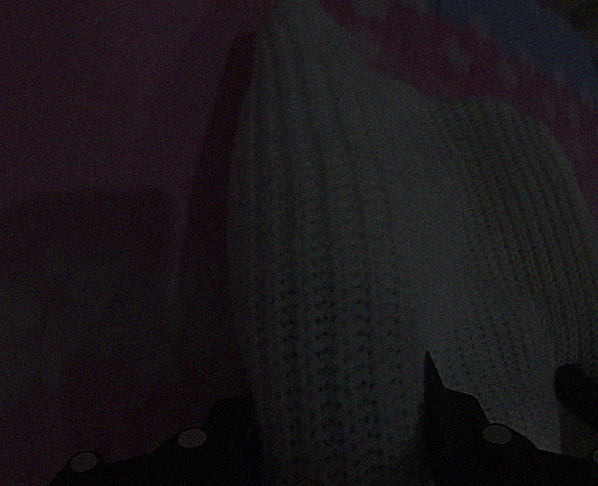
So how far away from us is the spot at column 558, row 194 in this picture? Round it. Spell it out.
nineteen centimetres
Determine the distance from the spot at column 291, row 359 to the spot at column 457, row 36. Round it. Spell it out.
thirty-nine centimetres
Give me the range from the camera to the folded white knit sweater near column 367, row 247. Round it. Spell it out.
eleven centimetres
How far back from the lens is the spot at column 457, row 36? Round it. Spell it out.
thirty-four centimetres
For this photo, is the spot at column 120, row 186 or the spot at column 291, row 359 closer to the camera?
the spot at column 291, row 359
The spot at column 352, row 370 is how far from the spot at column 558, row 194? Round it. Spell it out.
eighteen centimetres
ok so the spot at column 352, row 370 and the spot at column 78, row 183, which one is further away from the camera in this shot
the spot at column 78, row 183
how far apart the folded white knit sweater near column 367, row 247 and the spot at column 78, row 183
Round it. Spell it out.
fifteen centimetres
